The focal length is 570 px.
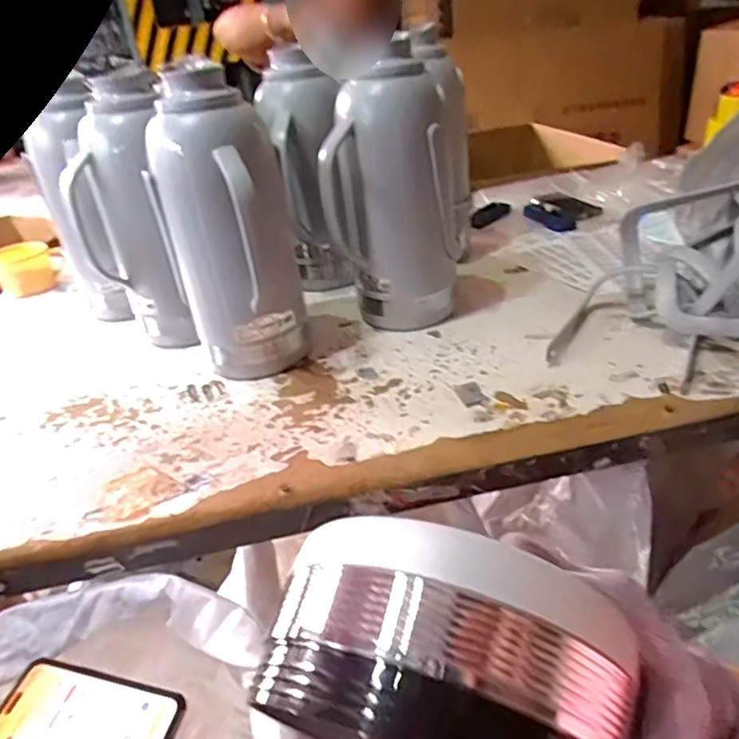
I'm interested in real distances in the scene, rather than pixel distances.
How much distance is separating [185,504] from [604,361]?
0.54m

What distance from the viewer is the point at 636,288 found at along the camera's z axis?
87.2 cm

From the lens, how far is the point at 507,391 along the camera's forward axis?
700 mm

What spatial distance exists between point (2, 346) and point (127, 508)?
0.54 meters

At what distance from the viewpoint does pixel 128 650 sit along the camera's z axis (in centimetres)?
55.9

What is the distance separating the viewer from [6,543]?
0.56 metres

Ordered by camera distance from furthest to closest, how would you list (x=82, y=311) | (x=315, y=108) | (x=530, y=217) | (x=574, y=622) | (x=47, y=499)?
(x=530, y=217) > (x=82, y=311) > (x=315, y=108) > (x=47, y=499) > (x=574, y=622)

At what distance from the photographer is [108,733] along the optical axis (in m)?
0.49

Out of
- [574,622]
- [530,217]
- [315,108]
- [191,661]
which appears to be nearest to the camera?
[574,622]

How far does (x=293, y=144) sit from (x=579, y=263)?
0.53 metres

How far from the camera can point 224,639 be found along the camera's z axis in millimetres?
536

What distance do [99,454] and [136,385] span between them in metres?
0.16

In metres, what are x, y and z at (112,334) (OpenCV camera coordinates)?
(-0.430, -0.058, 0.947)

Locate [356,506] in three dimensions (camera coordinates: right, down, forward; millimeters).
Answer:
(-14, 145, 599)

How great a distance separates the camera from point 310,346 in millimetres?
849

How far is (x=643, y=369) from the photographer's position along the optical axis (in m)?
0.71

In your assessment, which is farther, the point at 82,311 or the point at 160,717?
the point at 82,311

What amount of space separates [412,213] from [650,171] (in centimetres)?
79.3

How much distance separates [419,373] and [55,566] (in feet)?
1.54

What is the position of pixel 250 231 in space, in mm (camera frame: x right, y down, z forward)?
(-137, -159, 655)

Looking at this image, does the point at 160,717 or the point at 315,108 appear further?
the point at 315,108

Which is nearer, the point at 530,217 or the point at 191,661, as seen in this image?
the point at 191,661

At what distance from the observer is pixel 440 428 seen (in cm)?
65.1
